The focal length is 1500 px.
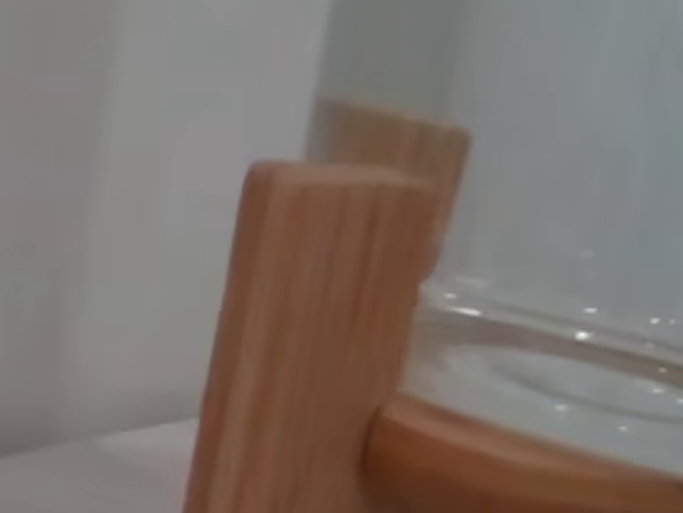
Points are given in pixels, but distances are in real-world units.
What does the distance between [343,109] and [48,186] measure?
203 millimetres

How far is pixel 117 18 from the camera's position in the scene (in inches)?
19.00

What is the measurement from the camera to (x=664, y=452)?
10.38 inches

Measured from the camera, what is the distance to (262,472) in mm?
246

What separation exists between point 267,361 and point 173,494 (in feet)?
0.796

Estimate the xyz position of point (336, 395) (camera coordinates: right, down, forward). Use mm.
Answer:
(-1, 23, 252)

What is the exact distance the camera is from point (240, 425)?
0.242m

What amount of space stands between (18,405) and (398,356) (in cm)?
26.4

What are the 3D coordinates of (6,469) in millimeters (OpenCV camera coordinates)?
(-105, 67, 461)

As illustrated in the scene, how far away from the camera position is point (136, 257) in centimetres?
52.4

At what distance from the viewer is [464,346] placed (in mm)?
282

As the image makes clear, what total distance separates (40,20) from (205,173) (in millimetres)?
106

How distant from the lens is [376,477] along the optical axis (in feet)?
0.848

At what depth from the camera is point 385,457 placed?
255 millimetres

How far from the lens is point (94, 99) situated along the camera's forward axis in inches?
19.07

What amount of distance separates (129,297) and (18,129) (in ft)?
0.289

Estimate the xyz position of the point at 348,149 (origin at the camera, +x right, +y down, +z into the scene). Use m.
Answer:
(0.001, -0.021, 0.297)
